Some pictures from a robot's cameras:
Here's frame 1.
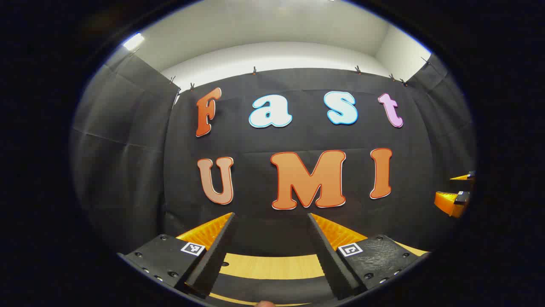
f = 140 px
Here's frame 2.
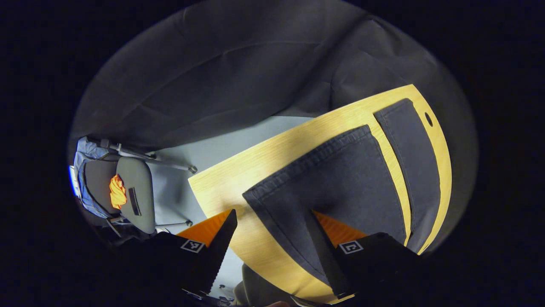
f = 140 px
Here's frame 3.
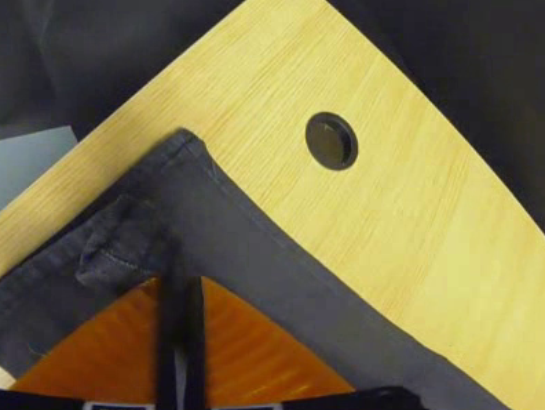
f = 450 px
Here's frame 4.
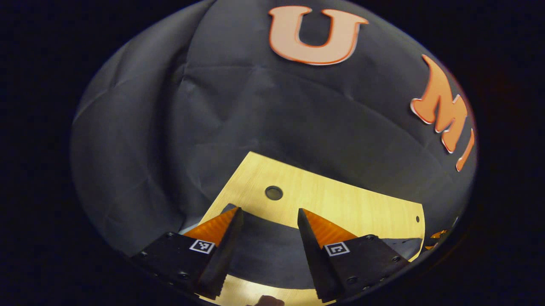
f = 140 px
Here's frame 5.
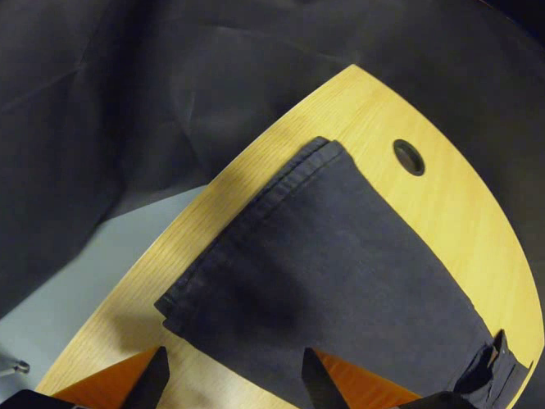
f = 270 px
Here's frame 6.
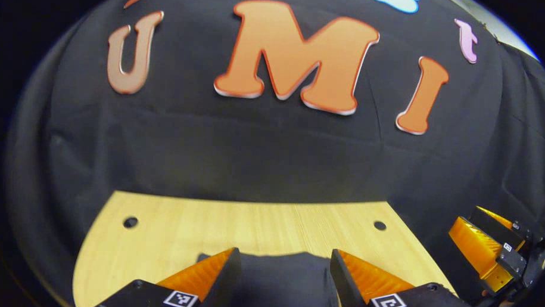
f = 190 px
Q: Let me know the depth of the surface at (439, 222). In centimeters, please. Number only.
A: 63.0
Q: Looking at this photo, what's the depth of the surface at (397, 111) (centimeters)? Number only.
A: 41.2
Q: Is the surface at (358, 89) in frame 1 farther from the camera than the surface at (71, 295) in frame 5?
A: no
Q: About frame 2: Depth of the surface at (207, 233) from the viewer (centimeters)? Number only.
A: 8.6
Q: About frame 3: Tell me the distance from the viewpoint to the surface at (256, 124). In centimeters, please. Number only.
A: 34.3
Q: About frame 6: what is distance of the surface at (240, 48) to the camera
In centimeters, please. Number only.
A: 34.2
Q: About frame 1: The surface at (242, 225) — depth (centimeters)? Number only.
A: 66.2
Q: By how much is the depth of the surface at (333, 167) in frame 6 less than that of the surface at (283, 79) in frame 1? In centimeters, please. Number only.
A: 15.4
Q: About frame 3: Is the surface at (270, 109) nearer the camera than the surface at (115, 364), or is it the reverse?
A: surface at (115, 364)
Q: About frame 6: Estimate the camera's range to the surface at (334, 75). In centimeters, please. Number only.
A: 38.6
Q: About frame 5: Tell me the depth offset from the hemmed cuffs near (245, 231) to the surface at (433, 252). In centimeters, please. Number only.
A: 6.8
